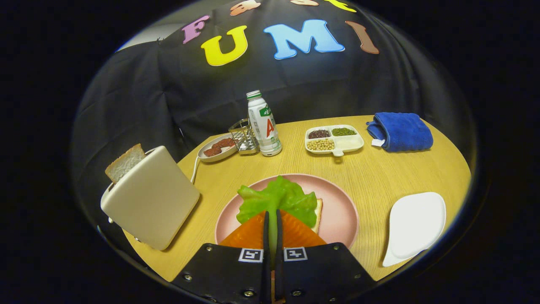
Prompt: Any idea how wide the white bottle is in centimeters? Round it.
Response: That'd be about 6 centimeters.

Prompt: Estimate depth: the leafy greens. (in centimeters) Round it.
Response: It's 16 centimeters away.

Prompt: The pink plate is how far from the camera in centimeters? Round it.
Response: Somewhere near 16 centimeters.

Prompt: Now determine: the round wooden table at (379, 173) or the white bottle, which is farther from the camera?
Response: I think the white bottle.

